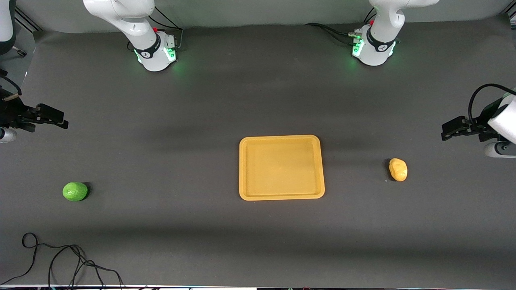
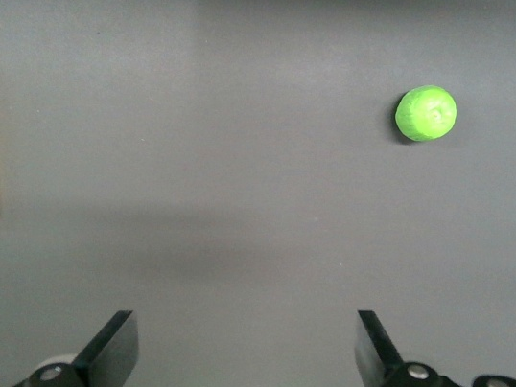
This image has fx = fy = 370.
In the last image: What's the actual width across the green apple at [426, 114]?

I'd estimate 7.7 cm.

